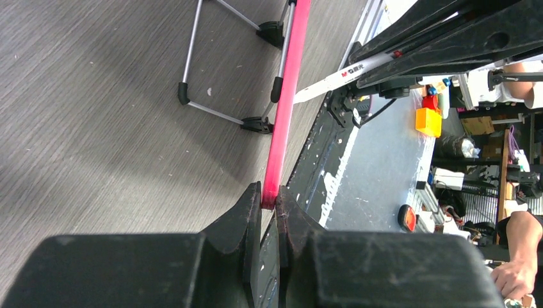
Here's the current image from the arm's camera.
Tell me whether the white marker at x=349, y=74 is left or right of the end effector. right
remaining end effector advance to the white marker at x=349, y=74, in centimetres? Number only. 7.7
